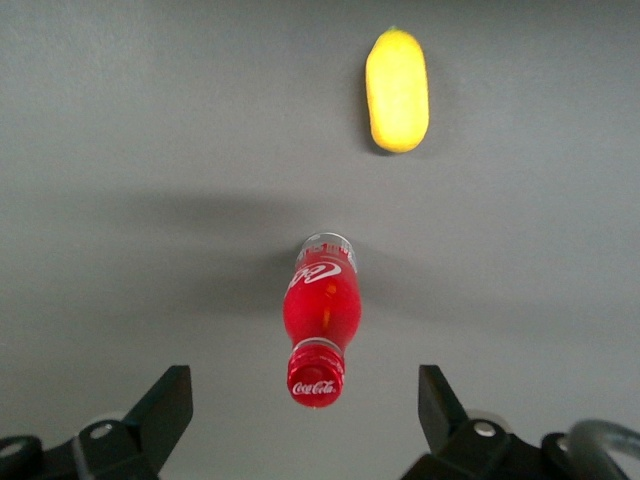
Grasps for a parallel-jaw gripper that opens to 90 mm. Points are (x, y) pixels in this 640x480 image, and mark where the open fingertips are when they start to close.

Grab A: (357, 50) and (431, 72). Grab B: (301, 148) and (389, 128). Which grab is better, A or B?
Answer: A

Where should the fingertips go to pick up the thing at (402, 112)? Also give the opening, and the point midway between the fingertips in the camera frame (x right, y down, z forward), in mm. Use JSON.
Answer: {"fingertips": [[352, 101], [433, 89]], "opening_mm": 63, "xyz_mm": [52, -111, 294]}

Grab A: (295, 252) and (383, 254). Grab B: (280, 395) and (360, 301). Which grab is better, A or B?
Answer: B

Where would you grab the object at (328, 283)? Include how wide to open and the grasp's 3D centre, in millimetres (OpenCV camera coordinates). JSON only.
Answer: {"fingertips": [[272, 335], [365, 339]], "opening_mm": 49, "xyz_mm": [-3, 51, 204]}

